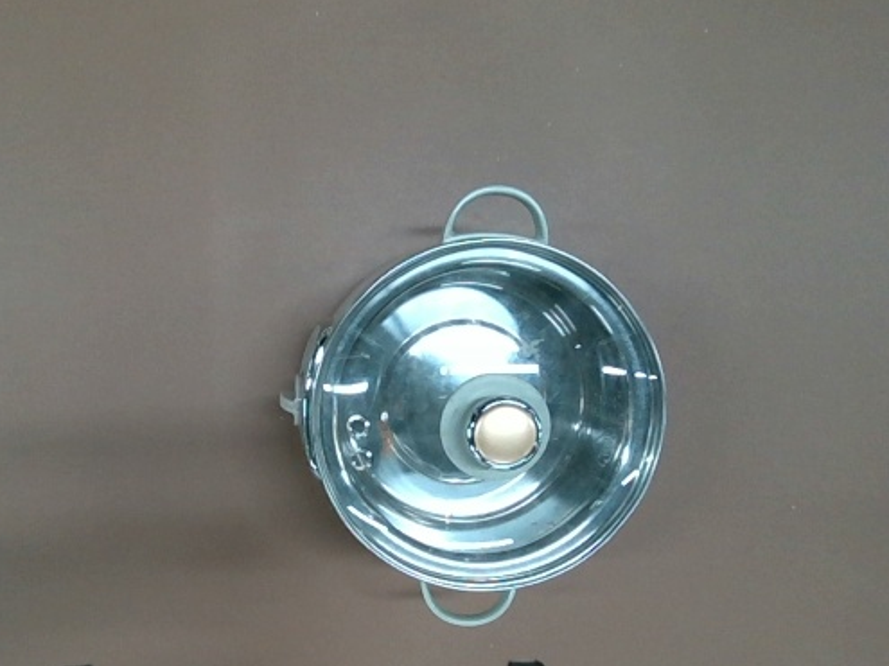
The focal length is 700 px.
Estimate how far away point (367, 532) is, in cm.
48.0
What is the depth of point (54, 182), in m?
0.569
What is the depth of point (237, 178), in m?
0.570
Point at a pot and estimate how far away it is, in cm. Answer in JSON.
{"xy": [475, 406], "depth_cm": 42.4}
